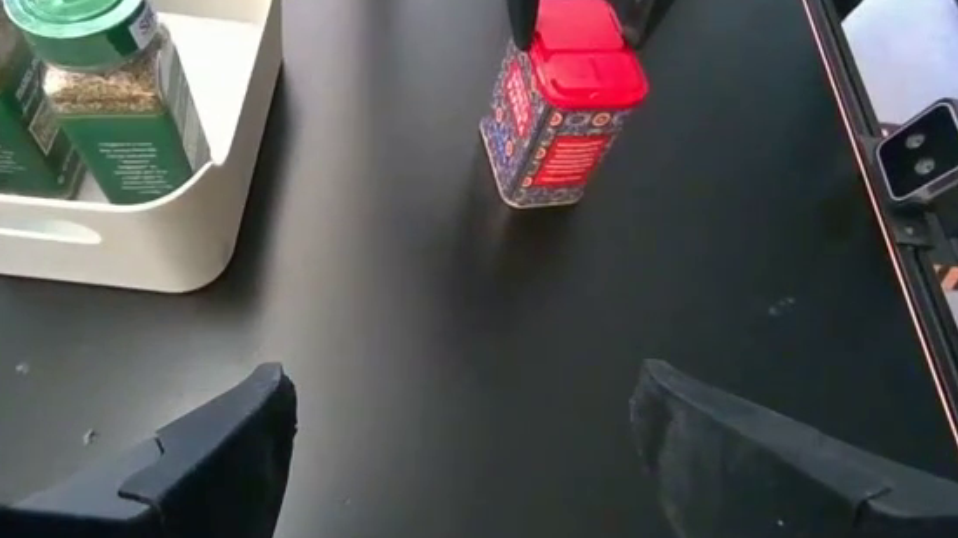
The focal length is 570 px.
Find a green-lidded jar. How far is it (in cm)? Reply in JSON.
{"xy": [86, 20], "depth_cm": 18.2}
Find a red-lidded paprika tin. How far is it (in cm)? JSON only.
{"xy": [570, 87], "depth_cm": 23.2}
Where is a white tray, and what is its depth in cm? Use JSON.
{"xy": [155, 246], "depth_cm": 21.7}
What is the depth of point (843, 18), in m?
0.420
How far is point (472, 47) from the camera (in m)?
0.362
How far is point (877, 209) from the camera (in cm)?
34.1
